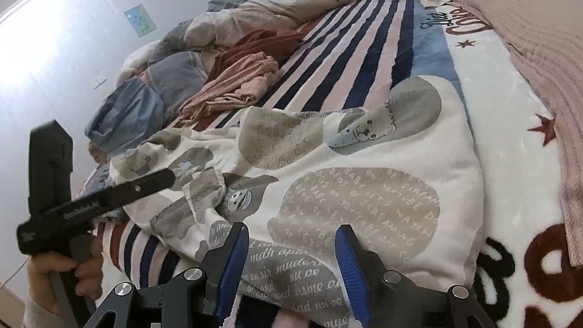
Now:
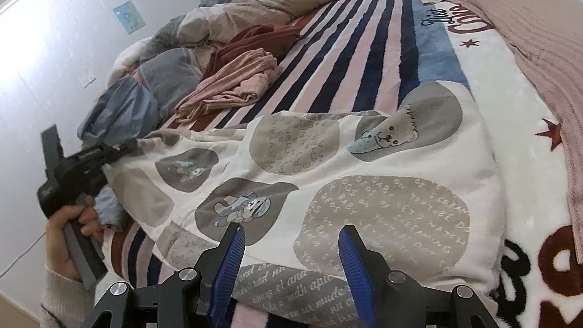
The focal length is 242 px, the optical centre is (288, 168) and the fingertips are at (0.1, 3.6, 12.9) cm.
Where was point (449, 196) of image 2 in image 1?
[421, 186]
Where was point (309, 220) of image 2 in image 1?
[284, 210]
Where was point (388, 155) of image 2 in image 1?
[366, 148]
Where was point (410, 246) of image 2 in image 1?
[374, 239]
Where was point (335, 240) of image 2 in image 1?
[305, 228]
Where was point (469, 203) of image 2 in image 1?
[441, 193]
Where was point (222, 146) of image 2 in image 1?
[217, 144]
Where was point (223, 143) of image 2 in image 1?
[218, 141]
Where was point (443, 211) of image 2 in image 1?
[412, 199]
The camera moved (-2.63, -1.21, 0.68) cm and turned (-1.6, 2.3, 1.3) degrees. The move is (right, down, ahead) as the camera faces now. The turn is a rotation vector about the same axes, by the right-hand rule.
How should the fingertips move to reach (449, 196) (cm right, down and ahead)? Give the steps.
Match in image 1: (421, 186)
Lens distortion: too large to triangulate
Depth ~ 12.8 cm
Right of the camera ~ 10.3 cm
Down from the camera ~ 1.8 cm
From the fingertips = (right, down, depth) - fingertips = (10.3, 1.8, 12.8) - (0.1, 3.6, 12.9) = (10.2, -1.8, -0.1) cm
Is that point where the fingertips would close? no
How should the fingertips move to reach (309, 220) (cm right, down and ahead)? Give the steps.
Match in image 1: (284, 210)
Lens distortion: small
Without the rotation = (284, 210) rotated by (1.6, -2.3, -1.3) degrees = (275, 203)
Shift in x = 275 - 309 = -34 px
Pixels from centre = 275 - 288 = -13 px
Depth = (focal length * move right - pixels from centre * move ahead) / shift = (242 * (-2.63) - (-13) * 0.68) / (-34) = (-636.46 - (-8.84)) / (-34) = -627.62 / (-34) = 18.5 cm
Right of the camera = (x - centre x) * depth / focal length = (309 - 288) * 18.5 / 242 = 1.6 cm
Down from the camera = (y - centre y) * depth / focal length = (220 - 168) * 18.5 / 242 = 4.0 cm
From the fingertips = (right, down, depth) - fingertips = (1.6, 4.0, 18.5) - (0.1, 3.6, 12.9) = (1.5, 0.4, 5.6) cm
Is that point where the fingertips would close? no
